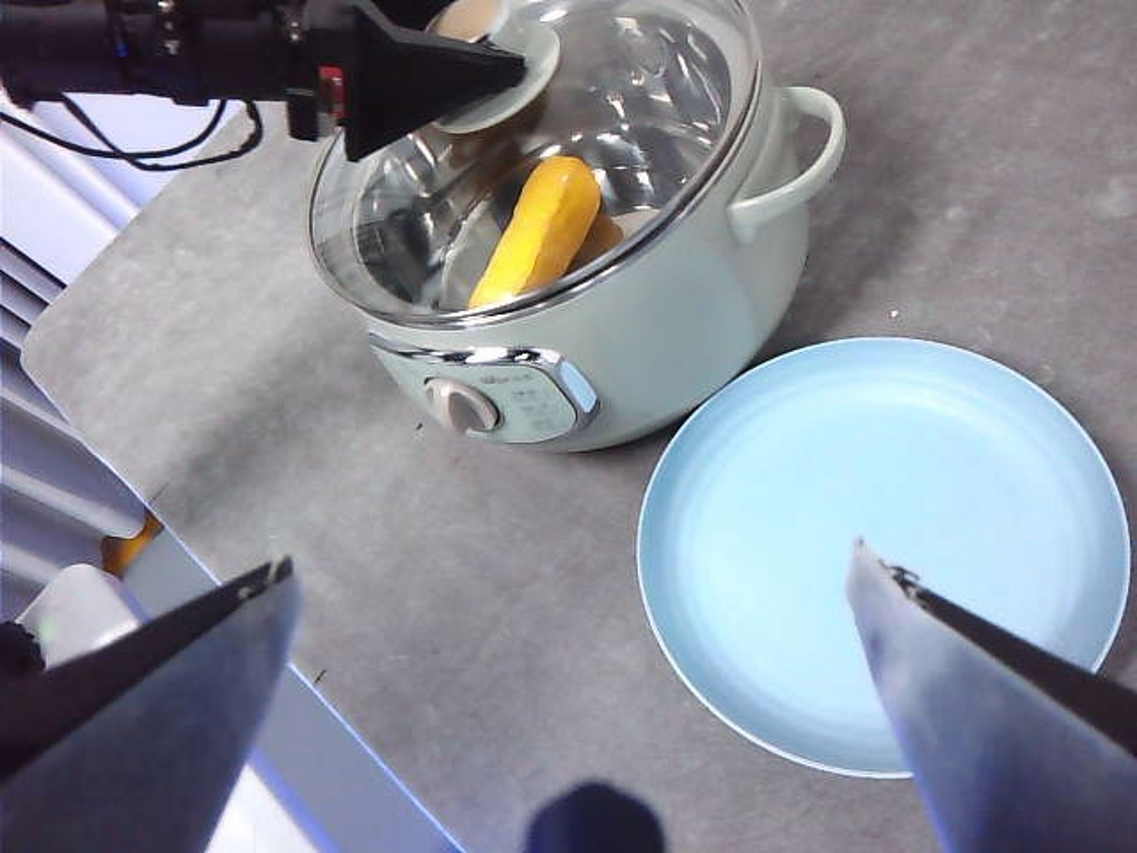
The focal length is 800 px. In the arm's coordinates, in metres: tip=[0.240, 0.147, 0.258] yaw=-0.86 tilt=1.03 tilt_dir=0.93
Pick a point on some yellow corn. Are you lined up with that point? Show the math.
Yellow corn: pixel (558, 203)
Spot straight below the gripper: (778, 830)
Offset right in the picture ≈ -0.066 m
Offset up in the picture ≈ 0.294 m
Picture right, in the arm's axes = (cos(yaw), sin(yaw)) = (cos(-0.86), sin(-0.86)) = (0.652, -0.758)
Picture up, in the arm's axes = (-sin(yaw), cos(yaw)) = (0.758, 0.652)
Move = offset right × picture right + offset up × picture up = -0.066 × (0.652, -0.758) + 0.294 × (0.758, 0.652) = (0.180, 0.242) m
New position = tip + move = (0.240, 0.147) + (0.180, 0.242) = (0.420, 0.389) m
Distance to move = √(0.180² + 0.242²) = 0.302 m
Lined up (within 0.02 m)? 0.302 ≥ 0.02, so no
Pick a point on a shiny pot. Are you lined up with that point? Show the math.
Shiny pot: pixel (661, 96)
Spot straight below the gripper: (778, 830)
Offset right in the picture ≈ -0.003 m
Offset up in the picture ≈ 0.343 m
Picture right, in the arm's axes = (cos(yaw), sin(yaw)) = (cos(-0.86), sin(-0.86)) = (0.652, -0.758)
Picture up, in the arm's axes = (-sin(yaw), cos(yaw)) = (0.758, 0.652)
Move = offset right × picture right + offset up × picture up = -0.003 × (0.652, -0.758) + 0.343 × (0.758, 0.652) = (0.258, 0.226) m
New position = tip + move = (0.240, 0.147) + (0.258, 0.226) = (0.498, 0.373) m
Distance to move = √(0.258² + 0.226²) = 0.343 m
Lined up (within 0.02 m)? 0.343 ≥ 0.02, so no
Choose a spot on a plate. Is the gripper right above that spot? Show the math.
Plate: pixel (917, 448)
Spot straight below the gripper: (778, 830)
Offset right in the picture ≈ 0.088 m
Offset up in the picture ≈ 0.155 m
Picture right, in the arm's axes = (cos(yaw), sin(yaw)) = (cos(-0.86), sin(-0.86)) = (0.652, -0.758)
Picture up, in the arm's axes = (-sin(yaw), cos(yaw)) = (0.758, 0.652)
Move = offset right × picture right + offset up × picture up = 0.088 × (0.652, -0.758) + 0.155 × (0.758, 0.652) = (0.175, 0.034) m
New position = tip + move = (0.240, 0.147) + (0.175, 0.034) = (0.415, 0.181) m
Distance to move = √(0.175² + 0.034²) = 0.178 m
Lined up (within 0.02 m)? 0.178 ≥ 0.02, so no
